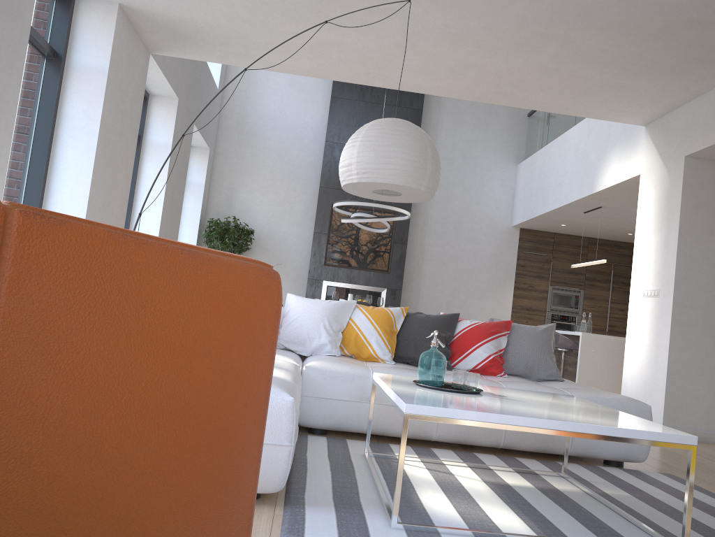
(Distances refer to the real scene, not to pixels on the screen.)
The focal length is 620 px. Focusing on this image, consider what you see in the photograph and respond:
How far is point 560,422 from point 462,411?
36 centimetres

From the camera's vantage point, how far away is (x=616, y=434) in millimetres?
2247

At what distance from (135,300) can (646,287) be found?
239 inches

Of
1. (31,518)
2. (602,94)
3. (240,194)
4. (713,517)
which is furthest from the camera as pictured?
(240,194)

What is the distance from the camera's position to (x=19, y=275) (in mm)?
553

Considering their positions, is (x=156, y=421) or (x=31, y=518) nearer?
(x=31, y=518)

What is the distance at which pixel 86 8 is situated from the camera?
4.98m

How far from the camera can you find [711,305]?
216 inches

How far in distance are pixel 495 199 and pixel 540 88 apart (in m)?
4.72

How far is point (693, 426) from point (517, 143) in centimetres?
612

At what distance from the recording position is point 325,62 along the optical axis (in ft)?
18.7

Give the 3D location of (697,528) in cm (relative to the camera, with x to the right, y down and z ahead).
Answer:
(144, 110, 262)

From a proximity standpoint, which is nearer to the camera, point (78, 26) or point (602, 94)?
point (78, 26)

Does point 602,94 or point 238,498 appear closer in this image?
point 238,498

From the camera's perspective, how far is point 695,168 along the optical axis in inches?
219

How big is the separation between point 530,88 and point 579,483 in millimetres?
3817

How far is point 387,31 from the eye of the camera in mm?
4931

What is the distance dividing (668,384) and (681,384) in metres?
0.12

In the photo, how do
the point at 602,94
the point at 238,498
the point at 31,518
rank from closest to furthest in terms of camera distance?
the point at 31,518 → the point at 238,498 → the point at 602,94

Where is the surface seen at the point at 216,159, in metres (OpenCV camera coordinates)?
(-2.28, -1.76, 10.03)

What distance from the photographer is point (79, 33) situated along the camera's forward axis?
4.97 metres

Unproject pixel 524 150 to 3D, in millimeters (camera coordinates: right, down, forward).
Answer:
(2819, -1983, 10438)

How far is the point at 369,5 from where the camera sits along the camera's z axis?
4.55 meters
